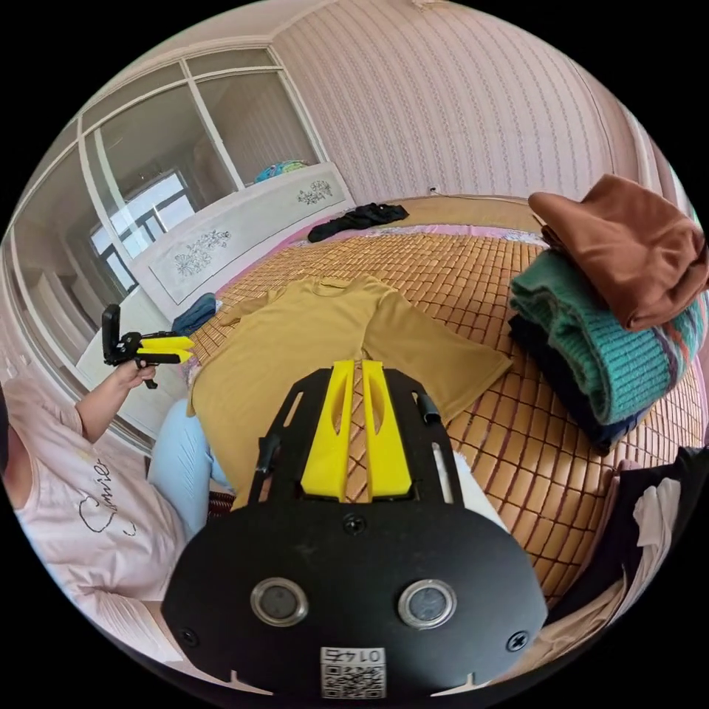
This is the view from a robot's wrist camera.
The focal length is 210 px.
Say the depth of the spot at pixel 485,371. Give it in inches. Just the number.
10.7

I'm trying to tell which is farther from the camera, the spot at pixel 328,357 or the spot at pixel 452,432.
spot at pixel 328,357

Quick one: depth of the spot at pixel 356,173 in inches? Just the number.
58.8

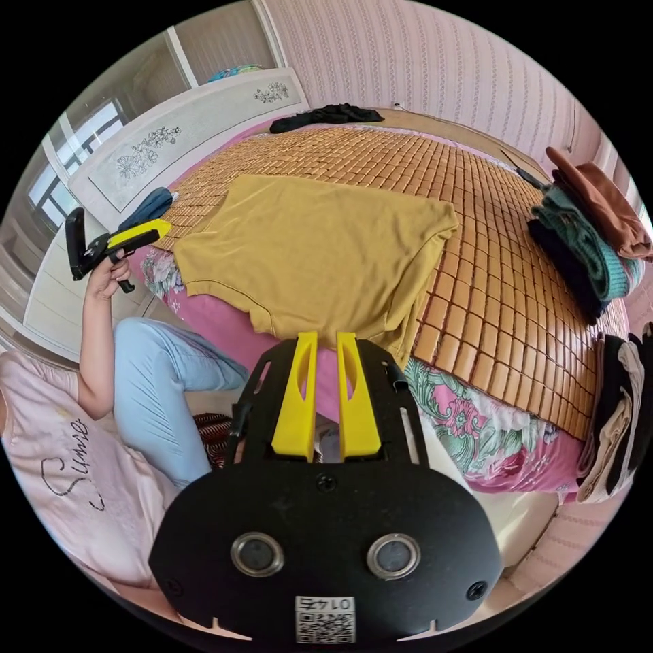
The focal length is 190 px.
Say the depth of the spot at pixel 379,264. Give it in inches. Just the number.
9.5

I'm trying to tell which is farther from the camera, the spot at pixel 405,260 or the spot at pixel 403,306.
spot at pixel 405,260

Quick one: depth of the spot at pixel 232,171 in inches? Just the number.
19.4

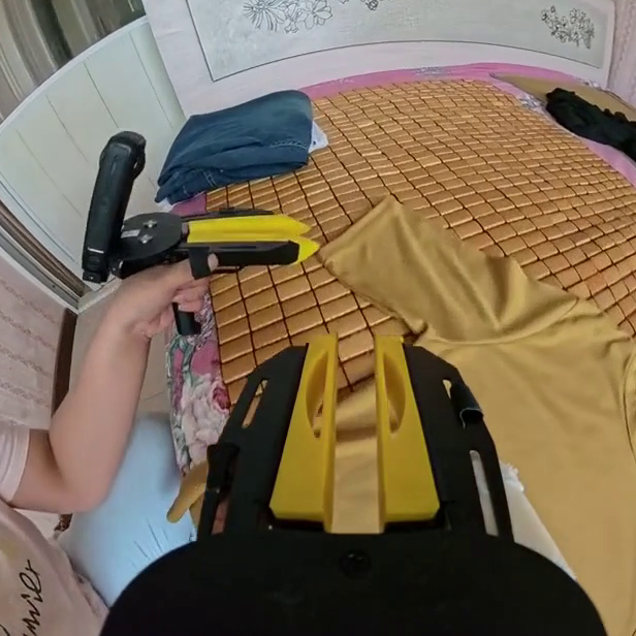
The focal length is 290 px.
Say the depth of the spot at pixel 185,203. Give it in inches. Just the number.
20.5

I'm trying to tell which is farther from the camera, the spot at pixel 404,458 or the spot at pixel 472,217.
spot at pixel 472,217

Quick one: depth of the spot at pixel 499,439 in inches? Just the number.
8.8

